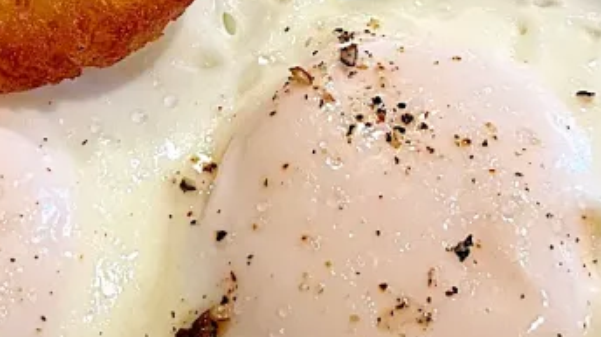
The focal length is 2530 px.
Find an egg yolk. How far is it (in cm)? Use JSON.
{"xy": [402, 233], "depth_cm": 25.6}
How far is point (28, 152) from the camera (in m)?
0.261
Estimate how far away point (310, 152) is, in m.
0.259
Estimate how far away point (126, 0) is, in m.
0.260
